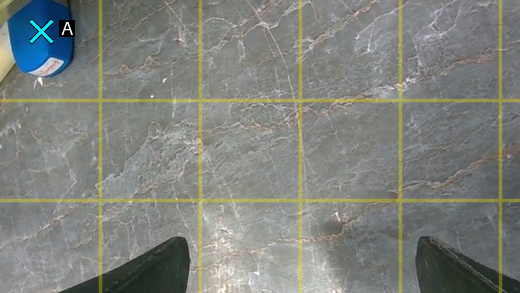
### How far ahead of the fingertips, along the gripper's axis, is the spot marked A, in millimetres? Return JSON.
{"value_mm": 175}

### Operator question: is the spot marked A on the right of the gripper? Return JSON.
{"value": false}

